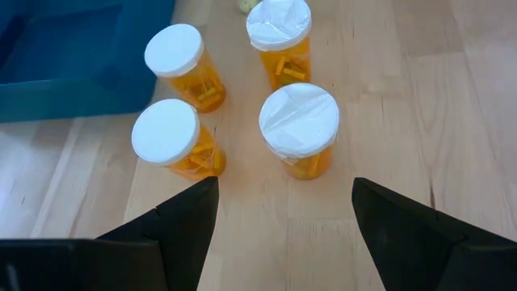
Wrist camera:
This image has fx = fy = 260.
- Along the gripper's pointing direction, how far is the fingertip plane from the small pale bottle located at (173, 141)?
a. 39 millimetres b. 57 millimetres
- b
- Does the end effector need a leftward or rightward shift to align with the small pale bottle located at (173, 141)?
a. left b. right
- a
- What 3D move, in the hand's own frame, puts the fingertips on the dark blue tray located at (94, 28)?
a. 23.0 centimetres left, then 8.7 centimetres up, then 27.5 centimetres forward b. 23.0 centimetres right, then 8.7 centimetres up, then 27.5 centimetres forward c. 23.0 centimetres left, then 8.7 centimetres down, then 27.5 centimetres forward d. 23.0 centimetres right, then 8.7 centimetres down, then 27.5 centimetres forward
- a
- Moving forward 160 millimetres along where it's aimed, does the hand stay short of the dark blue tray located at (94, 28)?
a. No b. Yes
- b
